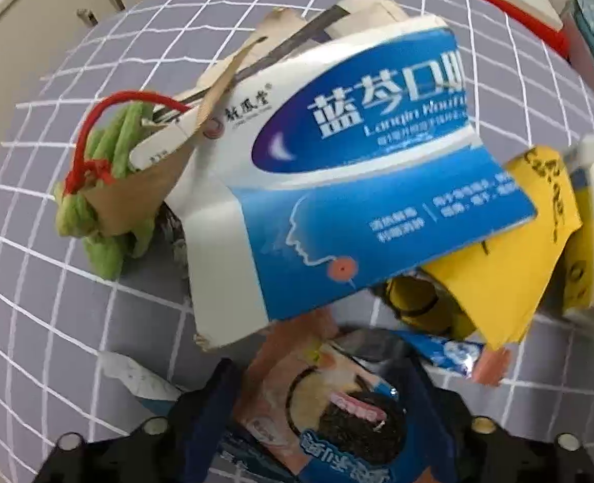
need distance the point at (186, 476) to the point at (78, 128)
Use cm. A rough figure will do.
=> ~20 centimetres
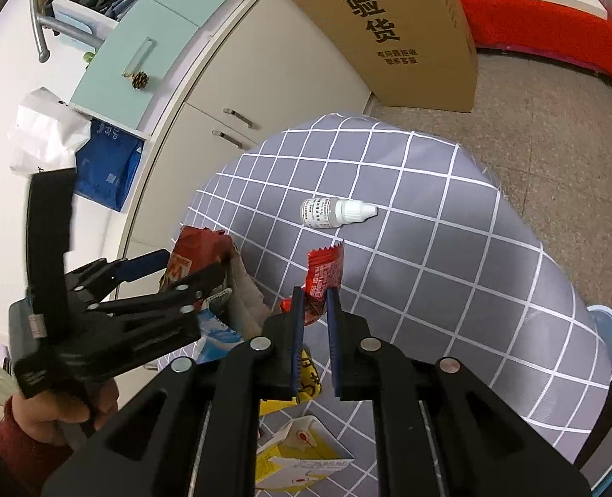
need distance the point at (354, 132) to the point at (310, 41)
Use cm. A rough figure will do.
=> ~77 centimetres
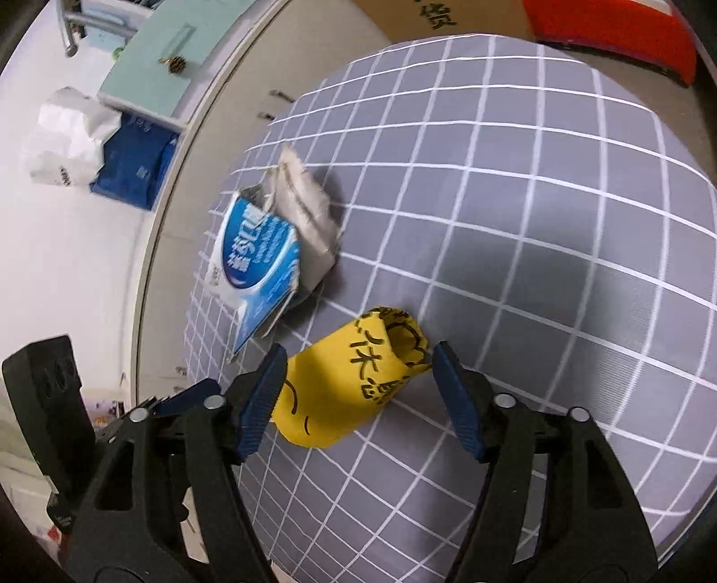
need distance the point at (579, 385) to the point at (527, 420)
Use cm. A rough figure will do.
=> ~5 centimetres
